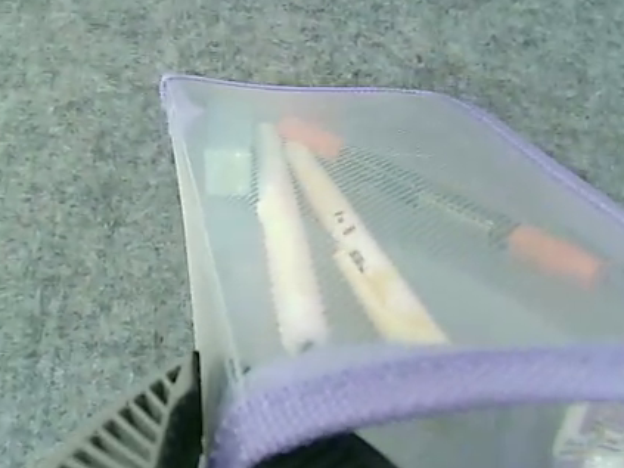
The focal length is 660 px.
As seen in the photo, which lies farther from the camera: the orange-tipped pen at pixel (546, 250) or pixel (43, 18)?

pixel (43, 18)

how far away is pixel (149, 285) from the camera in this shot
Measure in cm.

26.3 cm

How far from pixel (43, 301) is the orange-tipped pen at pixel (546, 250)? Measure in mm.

191 mm

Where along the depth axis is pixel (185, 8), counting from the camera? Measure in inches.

11.8 in

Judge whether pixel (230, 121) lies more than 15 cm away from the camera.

yes

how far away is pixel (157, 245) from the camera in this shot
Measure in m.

0.268 m

